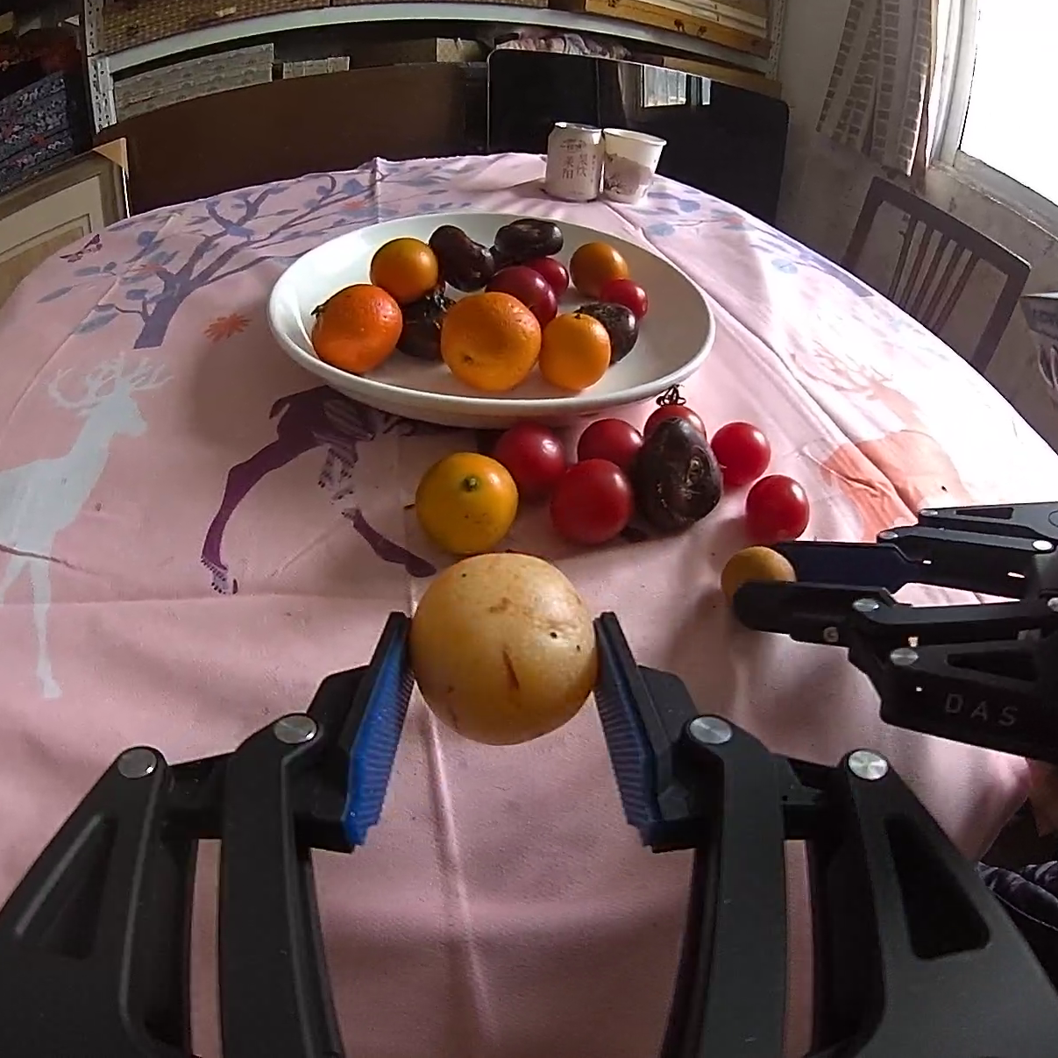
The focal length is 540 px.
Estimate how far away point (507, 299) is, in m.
0.234
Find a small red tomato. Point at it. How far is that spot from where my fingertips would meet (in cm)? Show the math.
Where the fingertips would meet: pixel (499, 636), depth ~ 13.1 cm
Small red tomato: pixel (593, 501), depth ~ 19.3 cm
Forward = object depth - fingertip depth = 19.3 - 13.1 = 6.2 cm
Right of the fingertips ~ 3.4 cm
Down from the fingertips ~ -3.3 cm
Total distance = sqrt(forward**2 + right**2 + down**2) = sqrt(6.2**2 + 3.4**2 + (-3.3)**2) = 7.8 cm
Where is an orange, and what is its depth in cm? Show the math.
Position in the image: (491, 336)
Edges: (441, 342), (541, 342)
Span in the image = 541 - 441 = 100 px
Actual span ~ 4.5 cm
Depth = focal length * actual span / span in the image = 540 * 4.5 / 100 = 24.3 cm
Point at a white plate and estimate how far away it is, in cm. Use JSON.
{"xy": [676, 331], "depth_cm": 29.5}
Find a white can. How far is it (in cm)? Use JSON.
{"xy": [574, 145], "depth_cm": 50.3}
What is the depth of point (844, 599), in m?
0.136
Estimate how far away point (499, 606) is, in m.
0.106
